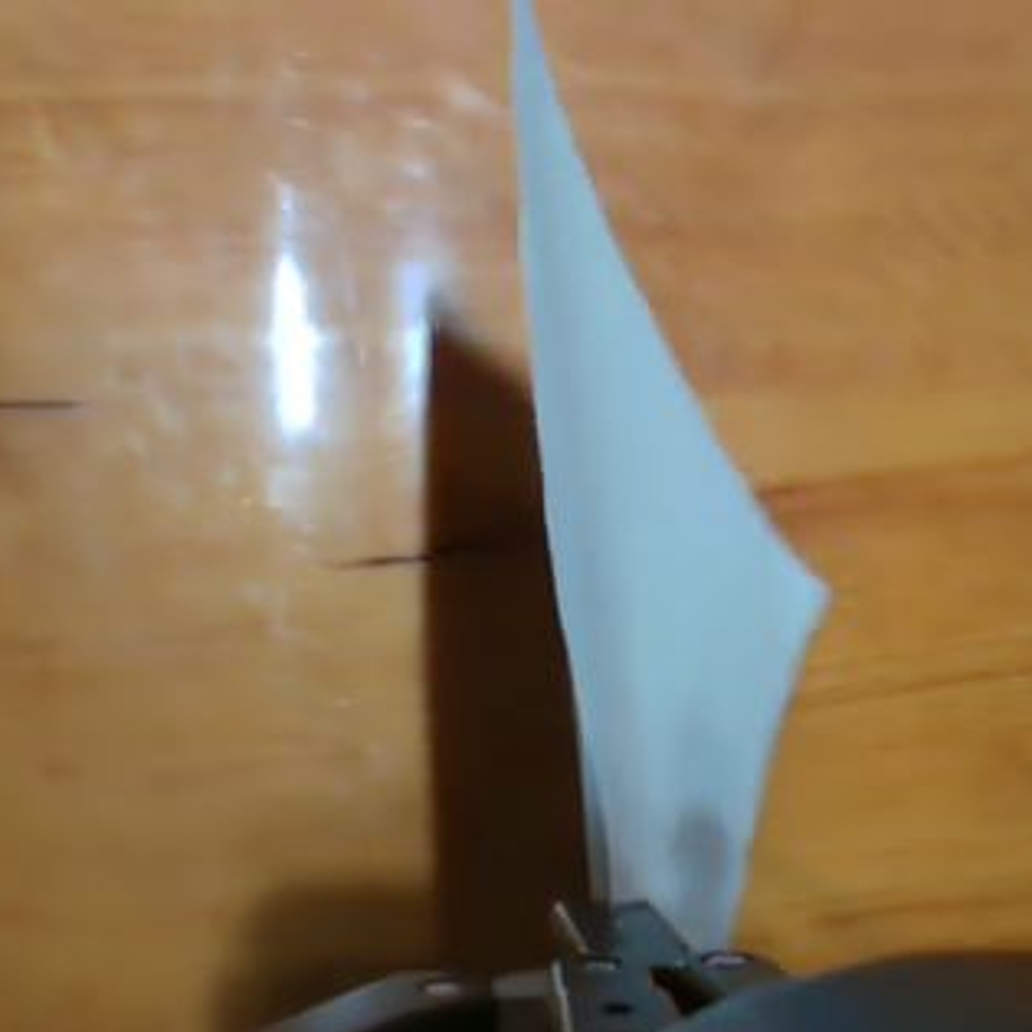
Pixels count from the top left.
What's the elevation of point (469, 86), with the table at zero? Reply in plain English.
Measured up from the table, point (469, 86) is at 0.0 cm.
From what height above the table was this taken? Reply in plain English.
The lens's height over the table is 51.6 cm.
